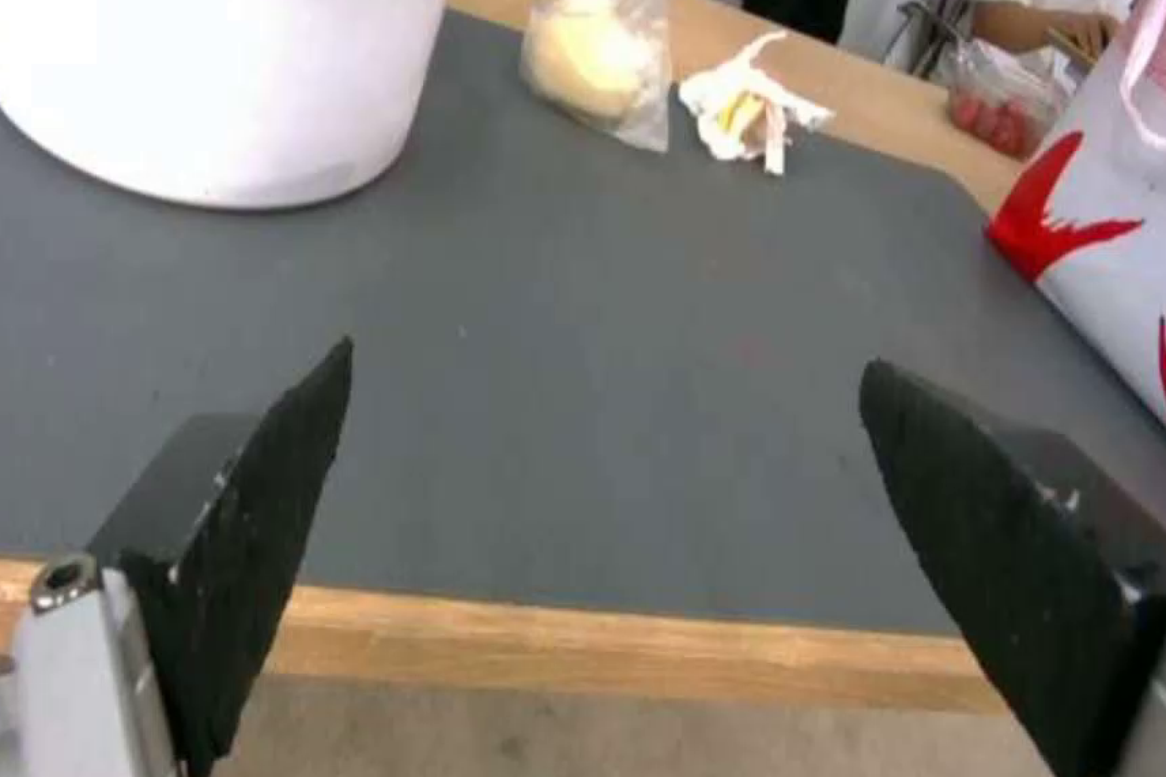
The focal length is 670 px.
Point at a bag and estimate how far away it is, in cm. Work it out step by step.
Position in the image: (596, 44)
Edges: (529, 21), (667, 21)
Size in pixels = 667 - 529 = 138 px
Actual size ~ 8.9 cm
Distance from the camera = focal length * actual size / size in pixels = 670 * 8.9 / 138 = 43.2 cm
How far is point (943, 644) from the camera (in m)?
0.257
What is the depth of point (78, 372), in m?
0.215
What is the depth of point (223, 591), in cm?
8.6
